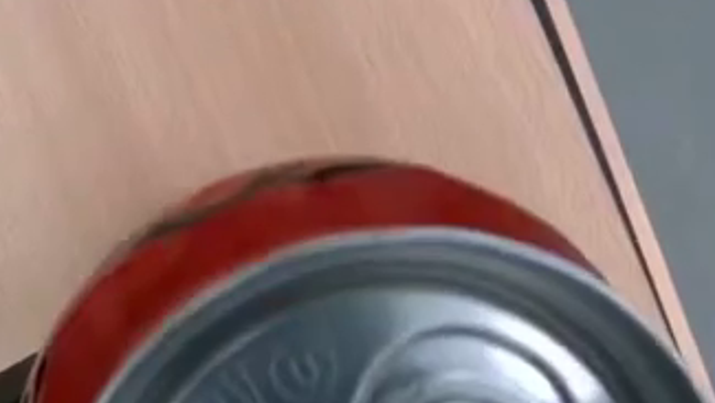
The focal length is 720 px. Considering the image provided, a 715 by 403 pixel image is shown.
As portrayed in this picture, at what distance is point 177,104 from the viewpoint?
0.17 meters

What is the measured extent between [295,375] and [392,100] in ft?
0.42

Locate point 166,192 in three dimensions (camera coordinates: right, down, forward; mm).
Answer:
(-46, -2, 168)

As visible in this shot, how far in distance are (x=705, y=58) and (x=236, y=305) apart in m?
1.48

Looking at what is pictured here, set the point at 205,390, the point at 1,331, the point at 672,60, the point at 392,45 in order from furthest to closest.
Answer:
the point at 672,60 → the point at 392,45 → the point at 1,331 → the point at 205,390

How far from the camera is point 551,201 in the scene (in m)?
0.19

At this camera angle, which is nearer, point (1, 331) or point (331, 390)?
point (331, 390)

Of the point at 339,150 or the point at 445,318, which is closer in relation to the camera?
the point at 445,318

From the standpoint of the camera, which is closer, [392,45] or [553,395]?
[553,395]

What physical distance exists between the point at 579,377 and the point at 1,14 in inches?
5.86

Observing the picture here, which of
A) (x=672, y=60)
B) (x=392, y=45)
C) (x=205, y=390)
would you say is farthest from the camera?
(x=672, y=60)

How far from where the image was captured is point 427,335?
6.5cm

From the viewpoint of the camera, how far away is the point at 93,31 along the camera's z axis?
16.4cm

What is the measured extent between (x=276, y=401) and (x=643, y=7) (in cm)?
142.0

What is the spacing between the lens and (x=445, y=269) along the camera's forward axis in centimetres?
6.6

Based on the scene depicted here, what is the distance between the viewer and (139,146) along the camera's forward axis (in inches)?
6.57

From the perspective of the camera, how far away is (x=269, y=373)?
0.06 metres

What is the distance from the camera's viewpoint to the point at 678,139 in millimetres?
1374

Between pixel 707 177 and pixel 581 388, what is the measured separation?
4.752 feet

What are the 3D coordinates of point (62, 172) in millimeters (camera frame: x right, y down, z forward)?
(-70, -7, 162)

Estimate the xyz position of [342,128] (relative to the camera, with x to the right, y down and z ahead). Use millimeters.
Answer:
(-5, -18, 180)

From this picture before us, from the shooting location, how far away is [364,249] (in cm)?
6.4

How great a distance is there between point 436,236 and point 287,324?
0.050 feet
